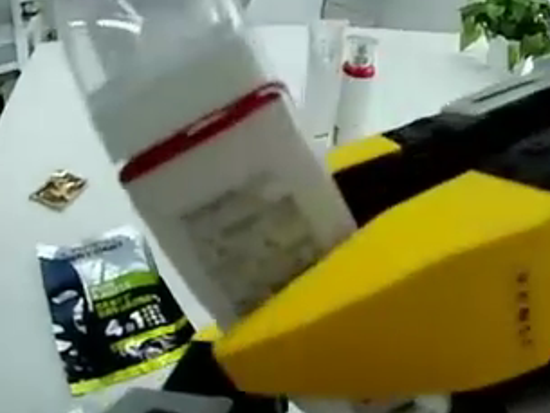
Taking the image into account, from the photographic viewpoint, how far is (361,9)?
10.623 feet

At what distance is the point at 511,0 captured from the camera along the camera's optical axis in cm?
87.1

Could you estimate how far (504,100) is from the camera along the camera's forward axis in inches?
3.34

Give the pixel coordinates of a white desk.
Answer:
(17, 242)

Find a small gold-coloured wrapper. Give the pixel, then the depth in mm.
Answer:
[58, 188], 415 mm

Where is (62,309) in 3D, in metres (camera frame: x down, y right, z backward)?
(0.096, -0.189, -0.287)

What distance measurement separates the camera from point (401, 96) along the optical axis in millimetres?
749

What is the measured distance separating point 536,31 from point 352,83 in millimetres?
867

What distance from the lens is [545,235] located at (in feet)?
0.111

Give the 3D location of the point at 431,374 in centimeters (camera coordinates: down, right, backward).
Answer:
(2.2, 1.8, -4.3)

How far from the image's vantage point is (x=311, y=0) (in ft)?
9.492

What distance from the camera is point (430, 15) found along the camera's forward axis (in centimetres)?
262.6

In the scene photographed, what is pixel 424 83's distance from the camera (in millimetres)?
839

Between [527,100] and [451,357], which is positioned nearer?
[451,357]

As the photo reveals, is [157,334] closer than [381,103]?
Yes

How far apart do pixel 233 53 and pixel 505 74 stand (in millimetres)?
1231

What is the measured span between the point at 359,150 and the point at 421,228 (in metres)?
0.056

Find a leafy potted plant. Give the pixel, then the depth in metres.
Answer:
(507, 17), 0.885 metres

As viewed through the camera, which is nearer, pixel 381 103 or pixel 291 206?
pixel 291 206

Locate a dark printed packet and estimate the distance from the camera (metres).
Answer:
(109, 312), 0.295 metres

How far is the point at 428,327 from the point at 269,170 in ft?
0.090
